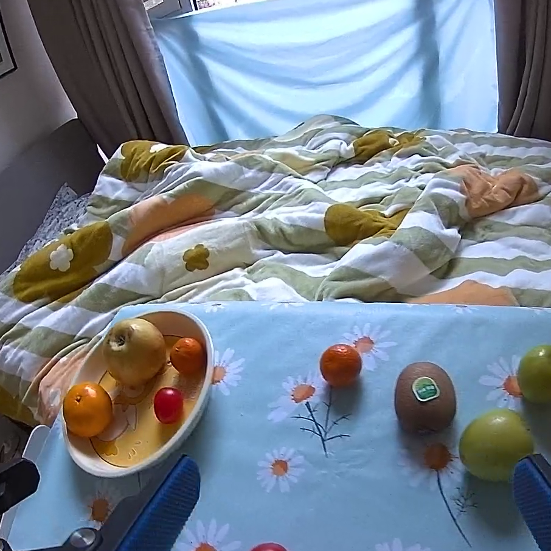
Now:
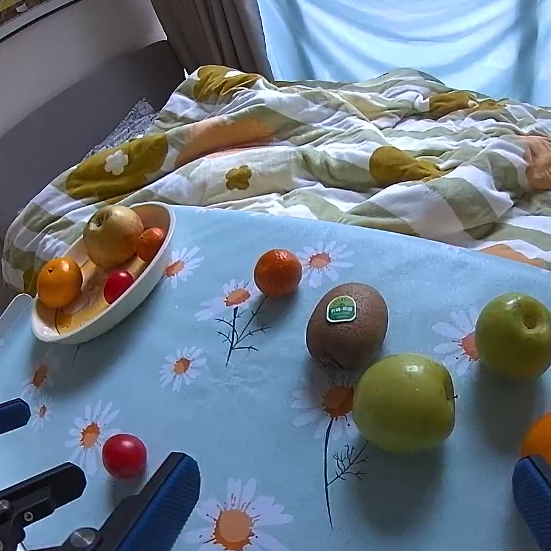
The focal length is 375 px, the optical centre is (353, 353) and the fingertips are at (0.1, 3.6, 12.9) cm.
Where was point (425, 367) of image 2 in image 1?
[506, 416]
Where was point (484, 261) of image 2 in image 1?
[493, 315]
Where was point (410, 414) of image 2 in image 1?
[514, 452]
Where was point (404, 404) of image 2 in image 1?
[509, 447]
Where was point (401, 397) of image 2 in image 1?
[506, 443]
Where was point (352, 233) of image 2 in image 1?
[379, 314]
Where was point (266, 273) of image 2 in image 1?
[336, 369]
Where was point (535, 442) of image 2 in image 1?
out of view
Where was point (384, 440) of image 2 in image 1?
[495, 474]
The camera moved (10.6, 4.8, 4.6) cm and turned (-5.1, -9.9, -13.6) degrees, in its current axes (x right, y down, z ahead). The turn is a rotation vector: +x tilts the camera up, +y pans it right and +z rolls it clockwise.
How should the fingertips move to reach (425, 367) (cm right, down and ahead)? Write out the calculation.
Same point in image 1: (506, 416)
Lens distortion: too large to triangulate
Depth: about 18.3 cm
Right of the camera = (x - centre x) * depth / focal length = (425 - 353) * 18.3 / 375 = 3.5 cm
Down from the camera = (y - centre y) * depth / focal length = (367 - 353) * 18.3 / 375 = 0.7 cm
Offset = (right, down, depth) - fingertips = (3.5, 0.7, 18.3) - (0.1, 3.6, 12.9) = (3.4, -2.9, 5.4) cm
Between the fingers? no
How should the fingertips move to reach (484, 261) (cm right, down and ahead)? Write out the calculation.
Same point in image 1: (493, 315)
Lens distortion: small
Corrected for the turn = (493, 315) rotated by (5.1, 9.9, 13.6) degrees = (584, 322)
Shift in x = 584 - 484 = 100 px
Pixels from centre = 584 - 353 = 231 px
Depth = (focal length * move right - pixels from centre * move ahead) / shift = (375 * 10.6 - 231 * 4.6) / 100 = (3975 - 1062.6) / 100 = 2912.4 / 100 = 29.1 cm
Right of the camera: about 10.9 cm
Down from the camera: about -7.7 cm
Offset = (right, down, depth) - fingertips = (10.9, -7.7, 29.1) - (0.1, 3.6, 12.9) = (10.8, -11.3, 16.2) cm
Between the fingers? no
